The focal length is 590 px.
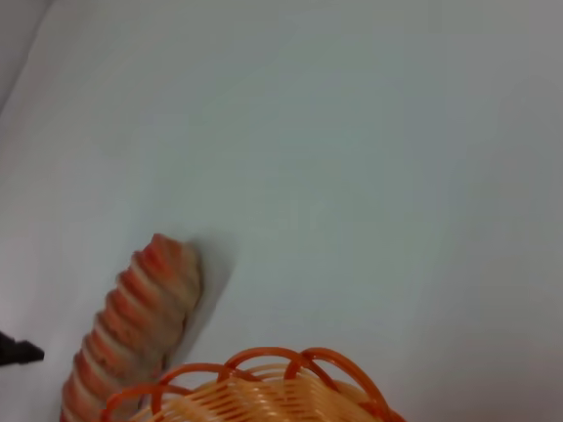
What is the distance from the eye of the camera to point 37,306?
1.794 feet

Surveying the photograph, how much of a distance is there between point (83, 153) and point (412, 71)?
368 millimetres

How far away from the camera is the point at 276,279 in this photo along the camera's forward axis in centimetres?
36.0

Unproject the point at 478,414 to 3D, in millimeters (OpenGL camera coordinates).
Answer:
(84, -87, -254)

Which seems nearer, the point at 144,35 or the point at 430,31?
the point at 430,31

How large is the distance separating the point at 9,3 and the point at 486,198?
28.93 inches

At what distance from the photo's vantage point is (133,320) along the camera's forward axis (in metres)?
0.379

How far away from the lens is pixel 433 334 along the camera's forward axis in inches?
11.02

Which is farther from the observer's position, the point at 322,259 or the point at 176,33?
the point at 176,33

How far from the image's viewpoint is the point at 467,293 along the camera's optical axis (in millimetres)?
276

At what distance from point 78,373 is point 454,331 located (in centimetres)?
24.8

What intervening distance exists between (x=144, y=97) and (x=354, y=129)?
26.3 cm

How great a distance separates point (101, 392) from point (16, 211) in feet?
1.125

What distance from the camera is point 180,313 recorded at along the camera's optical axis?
0.385m

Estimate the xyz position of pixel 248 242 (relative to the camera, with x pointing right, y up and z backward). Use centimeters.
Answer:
(-2.1, -2.1, -38.8)

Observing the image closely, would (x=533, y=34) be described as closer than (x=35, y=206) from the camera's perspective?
Yes

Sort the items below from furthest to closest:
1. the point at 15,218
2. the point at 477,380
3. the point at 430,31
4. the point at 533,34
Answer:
the point at 15,218 > the point at 430,31 > the point at 533,34 > the point at 477,380

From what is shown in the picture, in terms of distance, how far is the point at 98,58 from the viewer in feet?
2.137

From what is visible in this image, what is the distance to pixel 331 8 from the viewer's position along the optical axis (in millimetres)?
418

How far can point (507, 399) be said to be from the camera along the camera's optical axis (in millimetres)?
248

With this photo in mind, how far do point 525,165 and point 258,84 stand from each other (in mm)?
223

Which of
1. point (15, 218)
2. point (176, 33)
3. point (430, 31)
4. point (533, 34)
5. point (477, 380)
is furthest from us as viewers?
point (15, 218)

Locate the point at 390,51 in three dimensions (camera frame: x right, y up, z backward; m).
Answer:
(0.067, 0.099, -0.366)
